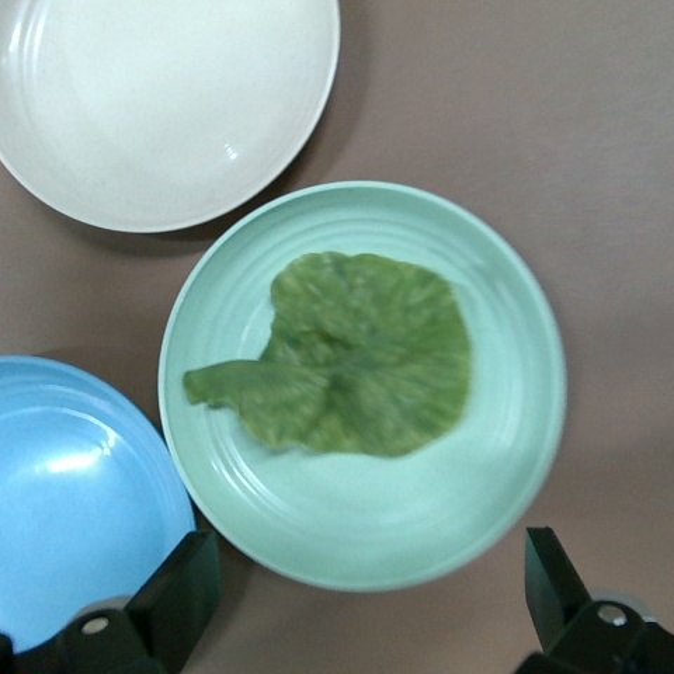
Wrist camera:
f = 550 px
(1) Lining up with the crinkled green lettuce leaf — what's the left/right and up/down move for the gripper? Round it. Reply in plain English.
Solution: Just 1 centimeter to the left and 3 centimeters up.
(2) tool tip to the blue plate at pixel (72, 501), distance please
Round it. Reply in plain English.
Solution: approx 22 centimeters
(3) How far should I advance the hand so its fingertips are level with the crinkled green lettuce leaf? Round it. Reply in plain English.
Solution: Around 11 centimeters forward.
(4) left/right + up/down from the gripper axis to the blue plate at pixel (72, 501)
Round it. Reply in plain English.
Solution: To center the blue plate at pixel (72, 501) on the tool axis, the gripper moves 17 centimeters left and 5 centimeters down.
